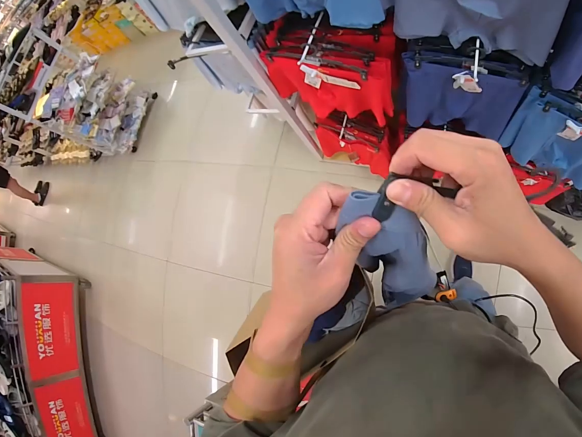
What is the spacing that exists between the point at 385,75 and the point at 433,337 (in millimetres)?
611

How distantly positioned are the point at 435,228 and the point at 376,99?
65.5 centimetres

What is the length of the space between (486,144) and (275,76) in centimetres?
78.5

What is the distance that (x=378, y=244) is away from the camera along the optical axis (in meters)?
0.26

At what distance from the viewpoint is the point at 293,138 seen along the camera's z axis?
162.6cm

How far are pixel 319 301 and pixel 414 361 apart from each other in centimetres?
12.3

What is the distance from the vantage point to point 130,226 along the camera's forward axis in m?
2.08

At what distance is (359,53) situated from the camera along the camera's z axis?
64.0 centimetres

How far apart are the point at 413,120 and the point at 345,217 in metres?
0.79

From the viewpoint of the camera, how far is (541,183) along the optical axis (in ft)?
2.81

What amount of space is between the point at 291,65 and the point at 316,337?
2.207ft

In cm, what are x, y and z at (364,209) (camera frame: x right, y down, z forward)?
(5.6, -0.7, 23.4)

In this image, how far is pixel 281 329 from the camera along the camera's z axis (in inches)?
10.31

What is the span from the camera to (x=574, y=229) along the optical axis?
42.66 inches

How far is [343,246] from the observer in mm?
246

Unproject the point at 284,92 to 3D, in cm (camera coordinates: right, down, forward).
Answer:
(-3.8, -38.9, 93.2)

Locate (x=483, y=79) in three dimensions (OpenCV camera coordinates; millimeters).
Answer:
(435, -353, 602)

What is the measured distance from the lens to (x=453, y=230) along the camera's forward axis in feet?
0.60
